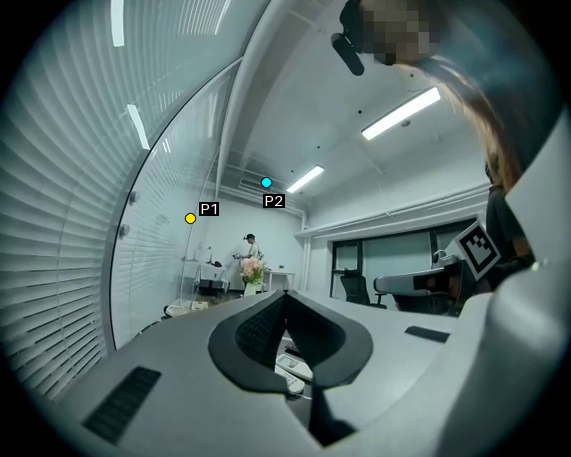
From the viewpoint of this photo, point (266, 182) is 377 cm away.
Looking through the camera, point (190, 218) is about 114 cm away.
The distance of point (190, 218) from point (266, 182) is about 292 cm.
